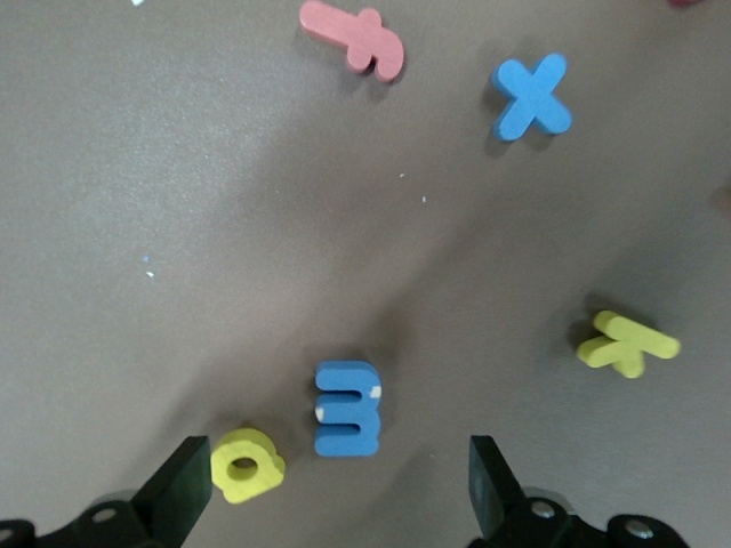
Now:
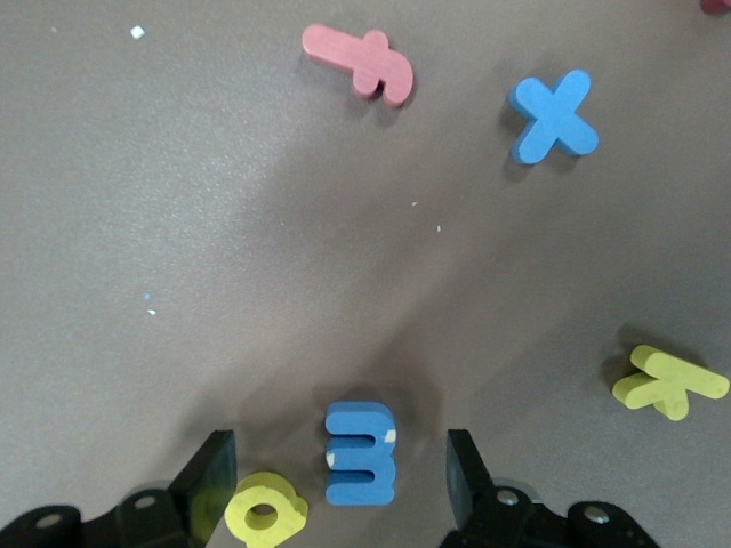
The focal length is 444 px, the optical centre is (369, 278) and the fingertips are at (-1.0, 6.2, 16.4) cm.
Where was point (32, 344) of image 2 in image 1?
[31, 303]
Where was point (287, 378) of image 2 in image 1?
[279, 338]
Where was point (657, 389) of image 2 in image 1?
[616, 350]
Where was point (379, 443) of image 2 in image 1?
[365, 399]
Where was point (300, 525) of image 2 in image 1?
[278, 481]
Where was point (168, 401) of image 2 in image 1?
[165, 359]
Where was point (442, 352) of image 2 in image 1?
[425, 314]
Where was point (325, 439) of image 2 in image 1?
[314, 395]
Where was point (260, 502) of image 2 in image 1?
[243, 456]
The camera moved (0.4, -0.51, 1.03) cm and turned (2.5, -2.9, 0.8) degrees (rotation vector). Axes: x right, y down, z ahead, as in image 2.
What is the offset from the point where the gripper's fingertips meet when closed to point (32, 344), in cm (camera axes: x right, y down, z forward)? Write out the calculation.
Match in image 1: (31, 303)
Lens distortion: small
Without the rotation = (31, 303) rotated by (-2.5, 2.9, -0.8) degrees = (65, 326)
Shift in x = 65 - 32 = 33 px
Pixels from centre = 65 - 369 = -304 px
Depth = (focal length * move right - pixels from centre * move ahead) / shift = (444 * 0.4 - (-304) * 1.03) / 33 = (177.6 - (-313.12)) / 33 = 490.72 / 33 = 14.9 cm
Right of the camera = (x - centre x) * depth / focal length = (32 - 369) * 14.9 / 444 = -11.3 cm
Down from the camera = (y - centre y) * depth / focal length = (344 - 278) * 14.9 / 444 = 2.2 cm
Offset = (right, down, depth) - fingertips = (-11.3, 2.2, 14.9) - (-1.0, 6.2, 16.4) = (-10.3, -4.0, -1.5) cm
Is that point where the fingertips would close? no
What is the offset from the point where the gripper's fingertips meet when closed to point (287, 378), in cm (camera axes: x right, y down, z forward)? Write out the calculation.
Match in image 1: (279, 338)
Lens distortion: small
Without the rotation = (279, 338) rotated by (-2.5, 2.9, -0.8) degrees = (303, 358)
Shift in y = 358 - 378 = -20 px
Pixels from centre = 358 - 278 = 80 px
Depth = (focal length * move down - pixels from centre * move ahead) / shift = (444 * (-0.51) - 80 * 1.03) / (-20) = (-226.44 - 82.4) / (-20) = -308.84 / (-20) = 15.4 cm
Right of the camera = (x - centre x) * depth / focal length = (287 - 369) * 15.4 / 444 = -2.8 cm
Down from the camera = (y - centre y) * depth / focal length = (378 - 278) * 15.4 / 444 = 3.5 cm
Offset = (right, down, depth) - fingertips = (-2.8, 3.5, 15.4) - (-1.0, 6.2, 16.4) = (-1.8, -2.7, -1.0) cm
Is that point where the fingertips would close? no
